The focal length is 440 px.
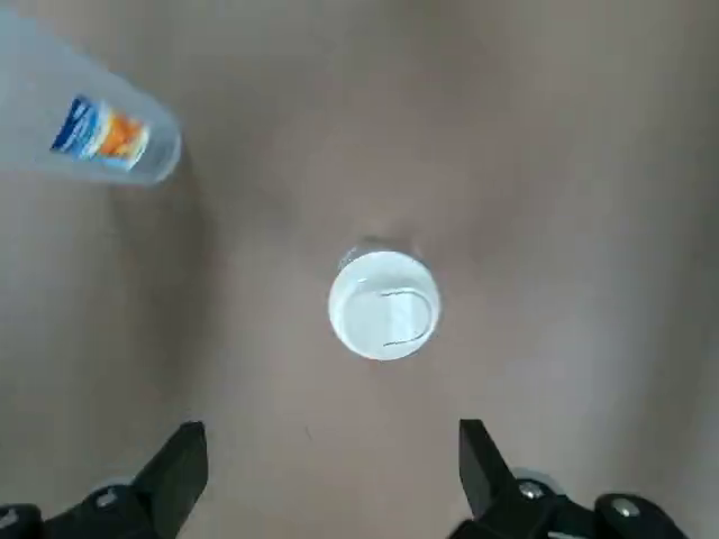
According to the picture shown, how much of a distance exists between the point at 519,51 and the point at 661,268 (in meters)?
0.275

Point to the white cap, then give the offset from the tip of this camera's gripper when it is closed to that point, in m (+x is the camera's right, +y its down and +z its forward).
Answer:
[383, 305], offset (0.019, -0.039, 0.046)

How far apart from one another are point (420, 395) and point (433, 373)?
0.092 feet

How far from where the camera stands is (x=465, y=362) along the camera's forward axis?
468mm

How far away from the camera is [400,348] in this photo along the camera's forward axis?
20.6cm

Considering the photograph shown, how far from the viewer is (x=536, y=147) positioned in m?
0.447

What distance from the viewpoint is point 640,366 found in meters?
0.473

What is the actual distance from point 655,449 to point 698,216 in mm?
261

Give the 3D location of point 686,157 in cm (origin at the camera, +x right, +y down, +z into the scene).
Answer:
(34.1, -11.9, 45.2)

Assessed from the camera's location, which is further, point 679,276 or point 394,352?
point 679,276

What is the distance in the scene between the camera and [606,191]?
45.3 centimetres

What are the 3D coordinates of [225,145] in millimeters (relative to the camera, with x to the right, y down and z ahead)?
(-137, -128, 439)

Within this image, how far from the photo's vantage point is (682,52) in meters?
0.441

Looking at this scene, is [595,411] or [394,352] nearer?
[394,352]

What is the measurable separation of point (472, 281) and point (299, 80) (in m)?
0.271

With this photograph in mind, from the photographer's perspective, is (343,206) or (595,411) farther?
(595,411)

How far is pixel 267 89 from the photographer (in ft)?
1.427

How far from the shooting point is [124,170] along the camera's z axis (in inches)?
14.56
